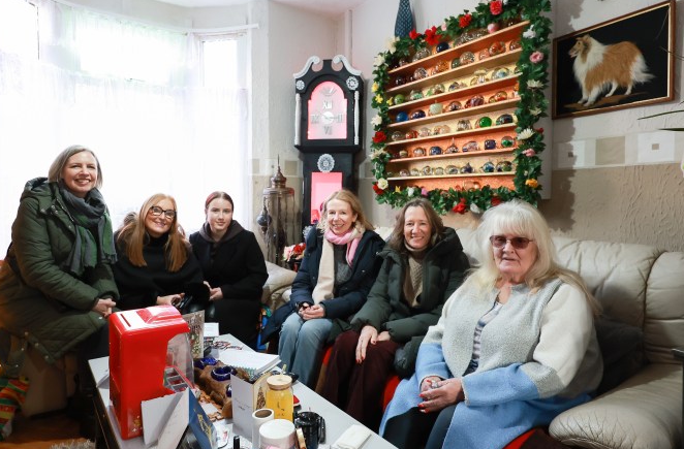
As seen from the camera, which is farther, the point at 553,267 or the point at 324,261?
the point at 324,261

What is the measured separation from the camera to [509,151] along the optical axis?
8.46 feet

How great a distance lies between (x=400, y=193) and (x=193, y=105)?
1.98m

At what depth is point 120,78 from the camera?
327 centimetres

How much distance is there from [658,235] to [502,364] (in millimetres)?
1231

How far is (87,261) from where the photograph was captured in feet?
6.71

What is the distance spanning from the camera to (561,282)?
1.49 metres

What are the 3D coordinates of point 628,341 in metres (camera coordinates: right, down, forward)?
(0.95, 0.39, 1.52)

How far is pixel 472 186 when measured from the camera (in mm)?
2739

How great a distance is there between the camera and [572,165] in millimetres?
2406

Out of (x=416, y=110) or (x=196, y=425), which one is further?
(x=416, y=110)

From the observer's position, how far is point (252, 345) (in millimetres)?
2646

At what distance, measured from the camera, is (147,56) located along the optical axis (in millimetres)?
3439

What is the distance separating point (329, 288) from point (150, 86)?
240cm

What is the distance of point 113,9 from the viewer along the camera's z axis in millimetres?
3304

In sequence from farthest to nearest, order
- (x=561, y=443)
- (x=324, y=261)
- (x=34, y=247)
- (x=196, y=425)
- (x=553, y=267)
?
(x=324, y=261)
(x=34, y=247)
(x=553, y=267)
(x=561, y=443)
(x=196, y=425)

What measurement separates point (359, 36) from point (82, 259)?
2.96 meters

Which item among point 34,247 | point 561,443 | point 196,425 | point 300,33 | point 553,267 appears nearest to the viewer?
point 196,425

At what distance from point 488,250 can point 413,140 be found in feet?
5.26

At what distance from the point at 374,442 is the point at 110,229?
1.75 m

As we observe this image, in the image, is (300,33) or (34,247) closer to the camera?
(34,247)

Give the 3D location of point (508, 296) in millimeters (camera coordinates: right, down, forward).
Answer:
(587, 258, 1574)

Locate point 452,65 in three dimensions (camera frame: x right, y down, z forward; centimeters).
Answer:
(70, -104, 283)
